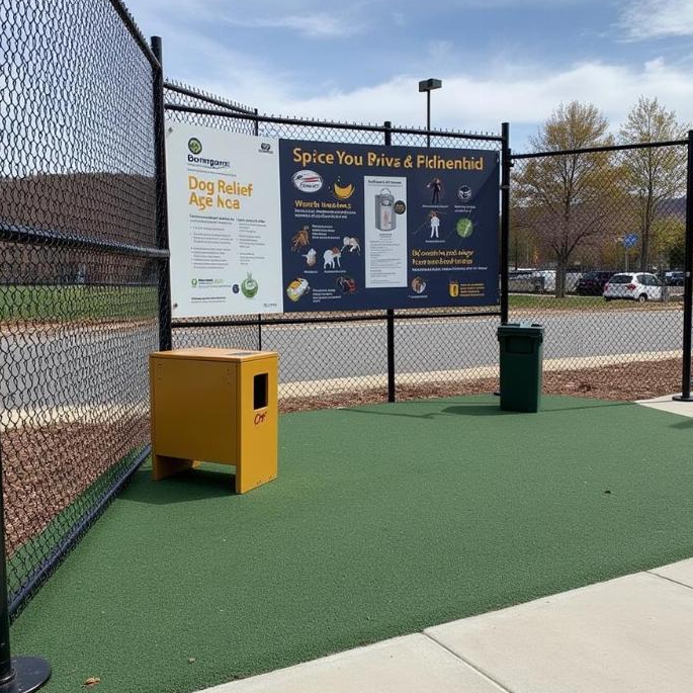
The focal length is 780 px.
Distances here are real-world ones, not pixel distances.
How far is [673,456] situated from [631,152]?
2147cm

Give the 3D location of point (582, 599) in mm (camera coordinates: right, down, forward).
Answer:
(1108, 1189, 3613)

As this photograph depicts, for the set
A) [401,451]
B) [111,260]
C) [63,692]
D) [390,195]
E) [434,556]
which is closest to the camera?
[63,692]

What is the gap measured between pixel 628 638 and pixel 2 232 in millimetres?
2990

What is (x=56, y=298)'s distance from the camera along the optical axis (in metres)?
5.27

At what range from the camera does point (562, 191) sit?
69.5 feet

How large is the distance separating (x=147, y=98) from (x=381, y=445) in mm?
3463

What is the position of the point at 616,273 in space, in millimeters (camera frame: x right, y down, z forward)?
(12665, -3415, 36256)

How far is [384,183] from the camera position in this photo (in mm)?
8517

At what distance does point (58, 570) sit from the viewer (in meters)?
4.00

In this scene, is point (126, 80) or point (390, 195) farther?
point (390, 195)

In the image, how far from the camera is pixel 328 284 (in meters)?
8.24

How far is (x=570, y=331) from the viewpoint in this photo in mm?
20848

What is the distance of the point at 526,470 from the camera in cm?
588

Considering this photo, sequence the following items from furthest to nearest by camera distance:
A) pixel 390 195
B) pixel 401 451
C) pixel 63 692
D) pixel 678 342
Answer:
1. pixel 678 342
2. pixel 390 195
3. pixel 401 451
4. pixel 63 692

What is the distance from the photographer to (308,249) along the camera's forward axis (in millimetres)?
8039

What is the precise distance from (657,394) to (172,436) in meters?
6.39

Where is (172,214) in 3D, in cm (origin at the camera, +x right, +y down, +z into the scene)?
(-149, -113, 674)

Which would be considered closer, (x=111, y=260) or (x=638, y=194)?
(x=111, y=260)

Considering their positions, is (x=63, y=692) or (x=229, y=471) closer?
(x=63, y=692)

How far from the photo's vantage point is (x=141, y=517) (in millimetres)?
4856

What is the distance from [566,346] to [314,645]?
14811mm

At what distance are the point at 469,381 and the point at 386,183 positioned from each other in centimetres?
344
